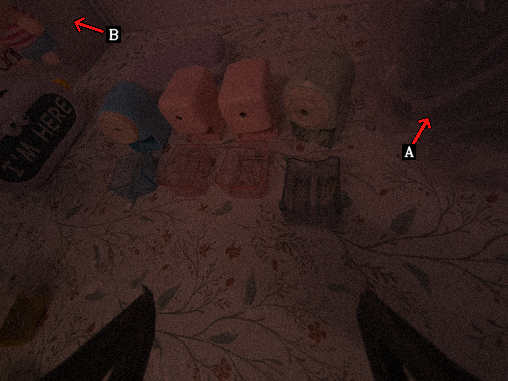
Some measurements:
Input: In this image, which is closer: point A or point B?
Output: Point A is in front.
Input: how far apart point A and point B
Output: 82.4 centimeters
